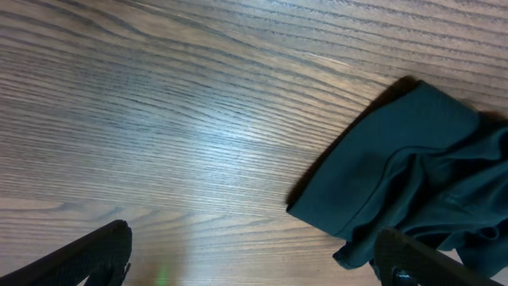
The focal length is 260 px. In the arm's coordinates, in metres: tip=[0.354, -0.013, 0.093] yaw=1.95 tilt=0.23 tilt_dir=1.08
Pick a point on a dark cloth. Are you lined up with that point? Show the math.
Dark cloth: at (411, 175)
Going straight down, the gripper lands at: (231, 104)
Offset right in the image ≈ 0.151 m
Offset up in the image ≈ -0.069 m
Image right, in the arm's axes = (cos(yaw), sin(yaw)) = (cos(1.95), sin(1.95)) = (-0.370, 0.929)
Image up, in the arm's axes = (-sin(yaw), cos(yaw)) = (-0.929, -0.370)
Move = offset right × image right + offset up × image up = 0.151 × (-0.370, 0.929) + (-0.069) × (-0.929, -0.370) = (0.008, 0.166) m
Goal = tip + move = (0.354, -0.013) + (0.008, 0.166) = (0.362, 0.153) m
Length of the move = √(0.008² + 0.166²) = 0.166 m
Lined up (within 0.02 m)? 0.166 ≥ 0.02, so no
